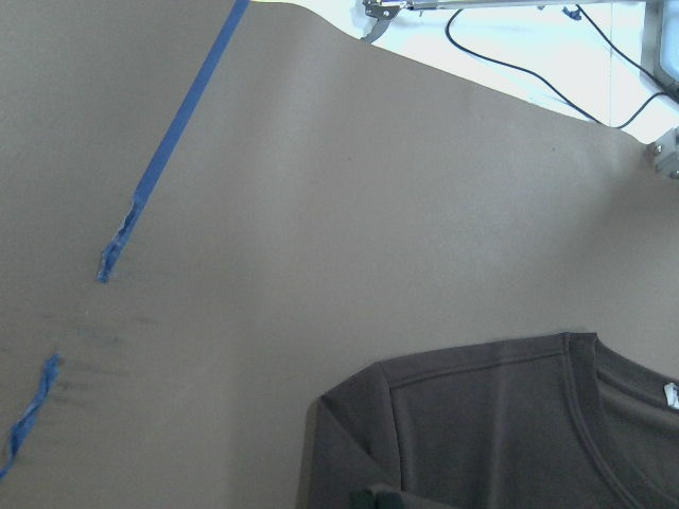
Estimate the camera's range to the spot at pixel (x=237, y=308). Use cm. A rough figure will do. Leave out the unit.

30

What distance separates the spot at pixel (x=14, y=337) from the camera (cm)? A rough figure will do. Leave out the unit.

27

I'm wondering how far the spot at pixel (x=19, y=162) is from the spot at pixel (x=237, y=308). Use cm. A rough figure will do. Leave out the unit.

17

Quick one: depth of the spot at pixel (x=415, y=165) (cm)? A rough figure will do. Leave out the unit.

37

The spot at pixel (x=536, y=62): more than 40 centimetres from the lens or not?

yep

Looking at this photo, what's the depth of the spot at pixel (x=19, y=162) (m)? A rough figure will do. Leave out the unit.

0.31

